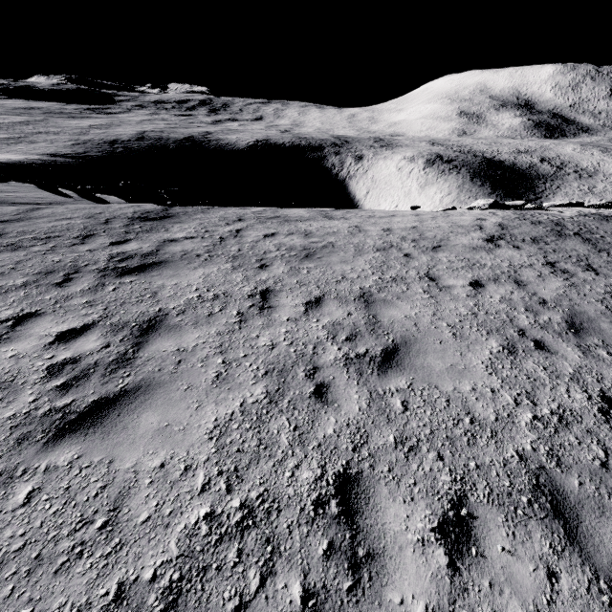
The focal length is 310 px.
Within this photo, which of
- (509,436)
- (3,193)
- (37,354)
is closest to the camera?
(509,436)

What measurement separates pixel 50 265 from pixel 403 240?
939 cm

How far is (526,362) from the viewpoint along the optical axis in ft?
16.3

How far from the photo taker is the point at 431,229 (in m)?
11.0

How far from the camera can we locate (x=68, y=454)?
325 centimetres

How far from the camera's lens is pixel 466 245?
31.9ft

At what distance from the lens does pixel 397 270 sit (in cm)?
779

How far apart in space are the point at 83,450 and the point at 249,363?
2.12 m

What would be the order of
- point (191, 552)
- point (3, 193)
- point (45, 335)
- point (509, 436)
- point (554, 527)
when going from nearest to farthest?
point (191, 552), point (554, 527), point (509, 436), point (45, 335), point (3, 193)

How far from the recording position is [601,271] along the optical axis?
8.50m

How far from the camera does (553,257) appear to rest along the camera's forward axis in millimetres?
9195

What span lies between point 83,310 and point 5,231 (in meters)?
5.62

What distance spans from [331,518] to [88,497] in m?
2.31

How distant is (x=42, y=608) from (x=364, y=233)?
390 inches

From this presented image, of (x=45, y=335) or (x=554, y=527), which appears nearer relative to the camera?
(x=554, y=527)

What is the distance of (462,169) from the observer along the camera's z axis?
242 feet

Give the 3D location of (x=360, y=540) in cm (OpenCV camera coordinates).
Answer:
(49, 210, 274)

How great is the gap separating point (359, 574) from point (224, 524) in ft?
4.05

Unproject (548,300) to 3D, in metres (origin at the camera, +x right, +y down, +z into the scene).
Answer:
(5.41, -0.12, 6.82)

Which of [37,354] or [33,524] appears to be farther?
[37,354]

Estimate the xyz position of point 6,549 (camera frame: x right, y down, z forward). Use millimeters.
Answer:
(-2493, 2024, 2545)

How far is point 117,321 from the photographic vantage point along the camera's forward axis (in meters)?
5.27

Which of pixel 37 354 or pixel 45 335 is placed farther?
pixel 45 335
